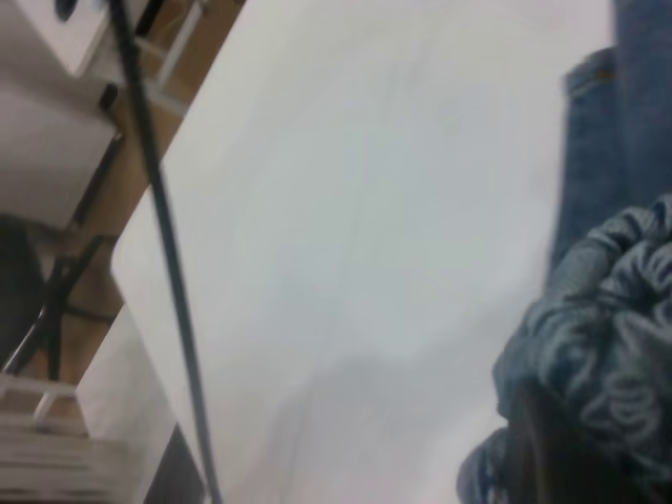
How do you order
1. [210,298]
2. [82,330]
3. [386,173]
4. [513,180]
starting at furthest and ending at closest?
[82,330] > [210,298] > [386,173] > [513,180]

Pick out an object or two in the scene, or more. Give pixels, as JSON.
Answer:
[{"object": "ruched waistband", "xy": [614, 315]}]

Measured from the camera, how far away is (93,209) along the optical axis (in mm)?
3347

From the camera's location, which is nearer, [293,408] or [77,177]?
[293,408]

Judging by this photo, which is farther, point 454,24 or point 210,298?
point 210,298

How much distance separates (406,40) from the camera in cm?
48.8

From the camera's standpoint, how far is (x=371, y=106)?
0.499 m

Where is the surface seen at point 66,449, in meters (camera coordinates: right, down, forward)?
(-0.549, 0.400, 1.343)

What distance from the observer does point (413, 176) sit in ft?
1.461

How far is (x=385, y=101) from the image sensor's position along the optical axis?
48.8cm

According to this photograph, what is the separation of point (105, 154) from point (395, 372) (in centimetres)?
320.9

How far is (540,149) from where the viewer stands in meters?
0.376

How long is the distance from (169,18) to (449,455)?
3198 mm

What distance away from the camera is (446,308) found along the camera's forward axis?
39.4 centimetres

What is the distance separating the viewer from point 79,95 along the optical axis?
3399 millimetres

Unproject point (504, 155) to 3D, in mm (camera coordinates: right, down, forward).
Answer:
(107, -63, 393)

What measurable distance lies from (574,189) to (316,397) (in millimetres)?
225

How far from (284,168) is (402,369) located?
0.233 meters
